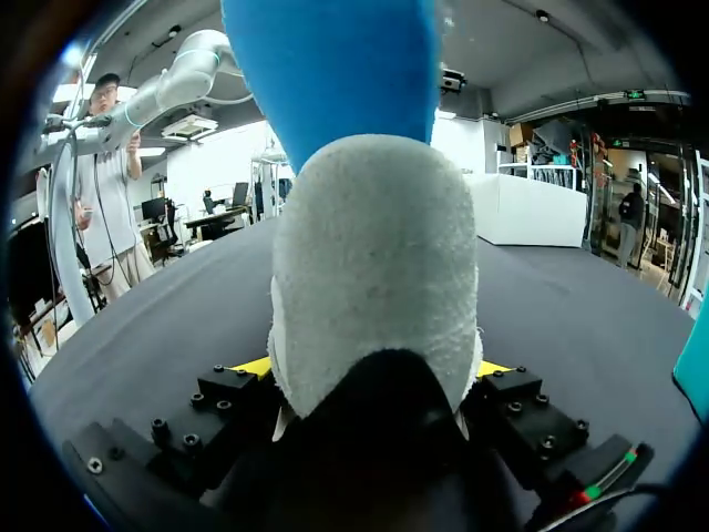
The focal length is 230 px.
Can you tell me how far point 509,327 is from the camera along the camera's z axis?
0.169 metres

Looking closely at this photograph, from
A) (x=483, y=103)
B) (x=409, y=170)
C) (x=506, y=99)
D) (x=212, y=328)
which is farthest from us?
(x=483, y=103)

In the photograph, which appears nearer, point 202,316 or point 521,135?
point 202,316

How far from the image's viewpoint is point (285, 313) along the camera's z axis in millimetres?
70

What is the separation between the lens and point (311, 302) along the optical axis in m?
0.066

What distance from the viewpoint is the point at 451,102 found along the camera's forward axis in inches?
144.28

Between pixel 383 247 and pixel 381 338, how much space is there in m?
0.025

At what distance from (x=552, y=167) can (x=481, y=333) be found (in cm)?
371.1

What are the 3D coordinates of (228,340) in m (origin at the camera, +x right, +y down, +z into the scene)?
(-0.114, 0.055, 0.156)

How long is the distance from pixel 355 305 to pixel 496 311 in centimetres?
18.1

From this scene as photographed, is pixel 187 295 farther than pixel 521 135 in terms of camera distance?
No

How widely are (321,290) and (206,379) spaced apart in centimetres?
5.6

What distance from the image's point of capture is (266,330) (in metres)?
0.173

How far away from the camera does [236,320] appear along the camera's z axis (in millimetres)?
184

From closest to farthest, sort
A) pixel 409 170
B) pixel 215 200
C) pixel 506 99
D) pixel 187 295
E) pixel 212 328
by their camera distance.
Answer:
1. pixel 409 170
2. pixel 212 328
3. pixel 187 295
4. pixel 506 99
5. pixel 215 200

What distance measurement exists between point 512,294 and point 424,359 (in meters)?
0.212

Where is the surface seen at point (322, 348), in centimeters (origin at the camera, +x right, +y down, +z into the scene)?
(-1.4, 2.2, 6.5)

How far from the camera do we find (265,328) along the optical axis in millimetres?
176

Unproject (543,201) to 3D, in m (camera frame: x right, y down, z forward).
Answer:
(0.364, -0.151, 0.376)

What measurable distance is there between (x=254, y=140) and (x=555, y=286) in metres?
5.530

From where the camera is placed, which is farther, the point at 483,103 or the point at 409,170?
the point at 483,103

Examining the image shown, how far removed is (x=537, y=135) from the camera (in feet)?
7.679

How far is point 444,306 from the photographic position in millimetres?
66
